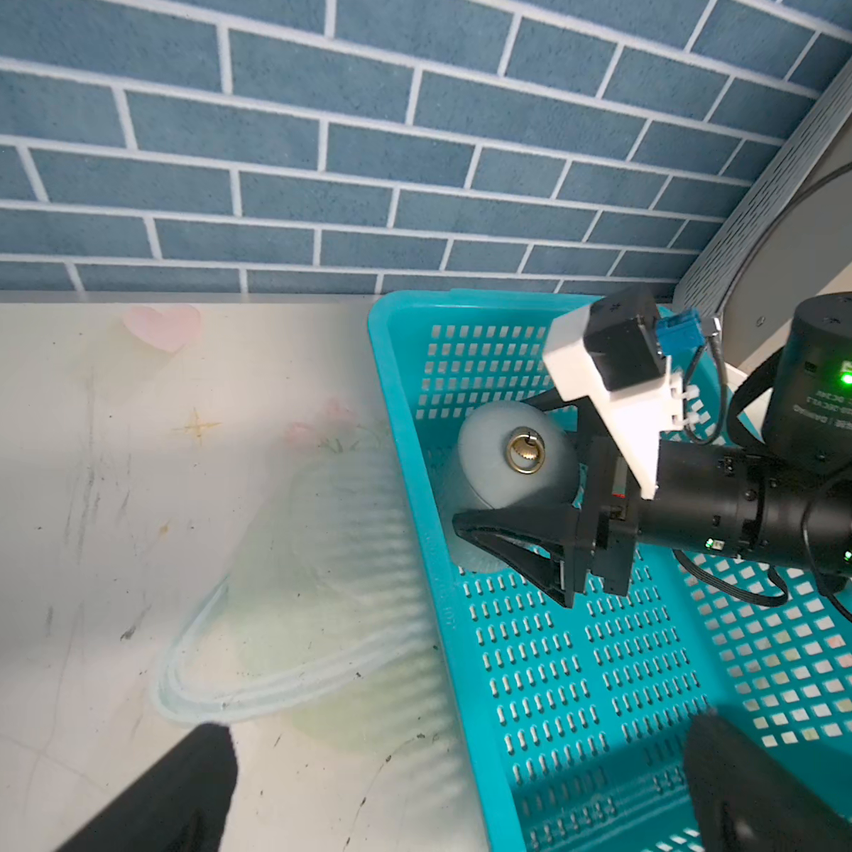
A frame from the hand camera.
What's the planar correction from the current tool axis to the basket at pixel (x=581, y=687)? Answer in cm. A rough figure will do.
8 cm to the right / 18 cm down

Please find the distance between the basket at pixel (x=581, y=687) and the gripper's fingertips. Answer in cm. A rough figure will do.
about 25 cm

